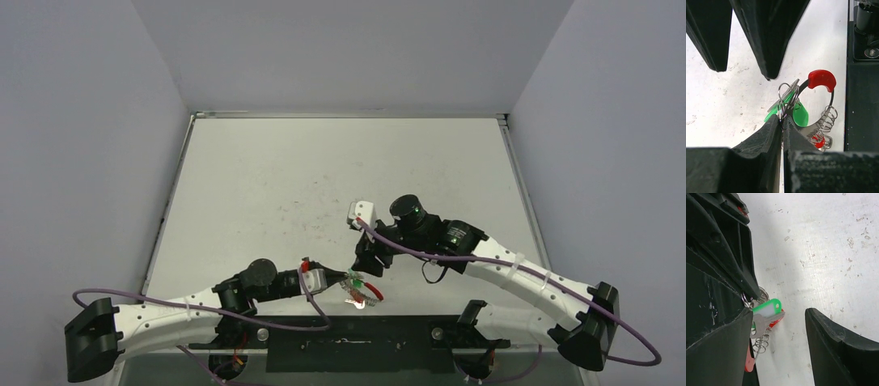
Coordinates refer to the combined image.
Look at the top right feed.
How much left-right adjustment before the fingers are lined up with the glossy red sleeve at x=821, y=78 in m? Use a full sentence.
The side-to-side move that centers the gripper on the glossy red sleeve at x=821, y=78 is 0.038 m to the right.

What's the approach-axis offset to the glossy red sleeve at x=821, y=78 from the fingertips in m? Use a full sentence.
Looking down the gripper's axis, the fingertips are behind the glossy red sleeve at x=821, y=78 by 0.044 m.

